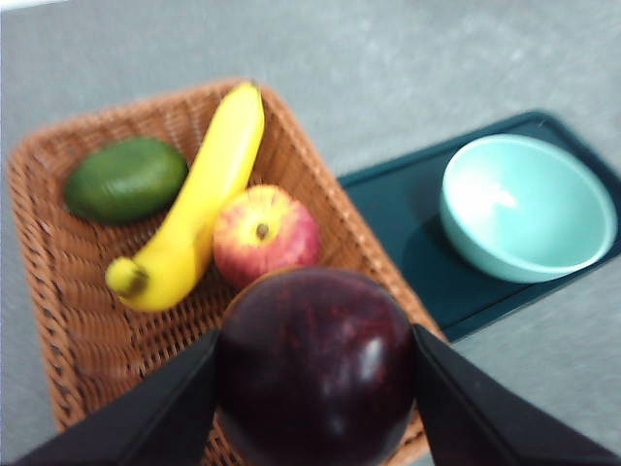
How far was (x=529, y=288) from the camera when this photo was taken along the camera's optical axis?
344 millimetres

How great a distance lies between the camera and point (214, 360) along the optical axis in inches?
4.33

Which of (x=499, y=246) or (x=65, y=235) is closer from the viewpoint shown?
(x=65, y=235)

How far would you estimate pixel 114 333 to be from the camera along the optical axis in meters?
0.275

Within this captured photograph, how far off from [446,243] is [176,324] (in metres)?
0.218

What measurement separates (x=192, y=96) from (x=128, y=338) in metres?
0.185

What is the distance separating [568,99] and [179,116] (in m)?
0.404

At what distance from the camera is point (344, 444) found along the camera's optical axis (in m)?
0.097

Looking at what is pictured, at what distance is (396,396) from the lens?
10.2cm

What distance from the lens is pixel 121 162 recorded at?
306 millimetres

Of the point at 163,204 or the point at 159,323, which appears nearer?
the point at 159,323

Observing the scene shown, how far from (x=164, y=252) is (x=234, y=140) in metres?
0.100

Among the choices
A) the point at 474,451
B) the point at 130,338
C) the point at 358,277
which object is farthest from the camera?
the point at 130,338

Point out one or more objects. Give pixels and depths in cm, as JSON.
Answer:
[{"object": "plum", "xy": [316, 373], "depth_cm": 9.8}]

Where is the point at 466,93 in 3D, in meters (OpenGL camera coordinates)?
(0.157, 0.148, -0.469)

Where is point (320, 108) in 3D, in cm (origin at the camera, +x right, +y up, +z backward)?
(0.3, 12.5, -43.9)

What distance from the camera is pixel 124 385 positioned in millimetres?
259

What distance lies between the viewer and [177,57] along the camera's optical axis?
46.3 centimetres
